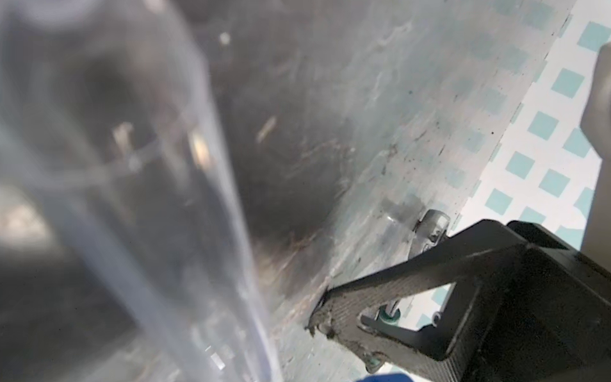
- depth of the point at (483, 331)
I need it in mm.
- Roughly 183 mm from the viewpoint.
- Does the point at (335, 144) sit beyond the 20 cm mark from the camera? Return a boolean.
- false
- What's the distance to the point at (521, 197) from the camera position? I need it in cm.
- It's 64.5 cm away.
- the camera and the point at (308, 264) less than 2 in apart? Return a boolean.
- false
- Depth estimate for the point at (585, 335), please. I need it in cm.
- Maybe 14.4 cm.
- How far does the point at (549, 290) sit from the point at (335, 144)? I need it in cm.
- Approximately 11.8 cm.
